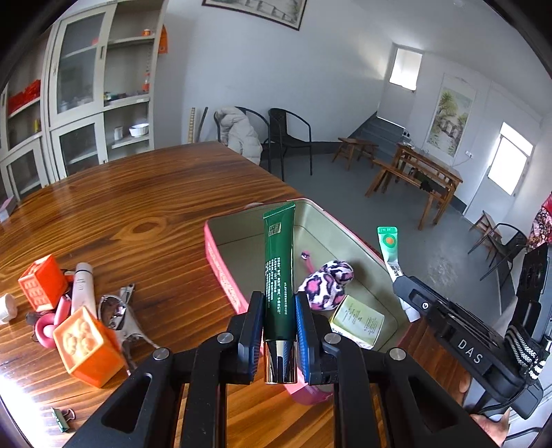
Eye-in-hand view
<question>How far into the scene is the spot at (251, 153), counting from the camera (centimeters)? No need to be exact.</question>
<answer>About 170 centimeters from the camera.</answer>
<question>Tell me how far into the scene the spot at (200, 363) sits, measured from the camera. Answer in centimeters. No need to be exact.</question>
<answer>That's 6 centimeters.</answer>
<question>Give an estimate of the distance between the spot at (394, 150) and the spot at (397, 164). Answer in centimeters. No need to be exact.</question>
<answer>Just about 129 centimeters.</answer>
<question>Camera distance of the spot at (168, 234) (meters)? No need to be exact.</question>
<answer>Maybe 0.31 meters.</answer>
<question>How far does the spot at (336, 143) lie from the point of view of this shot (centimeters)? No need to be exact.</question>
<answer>It's roughly 327 centimeters from the lens.</answer>
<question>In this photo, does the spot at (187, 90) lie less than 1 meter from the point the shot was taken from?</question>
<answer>no</answer>
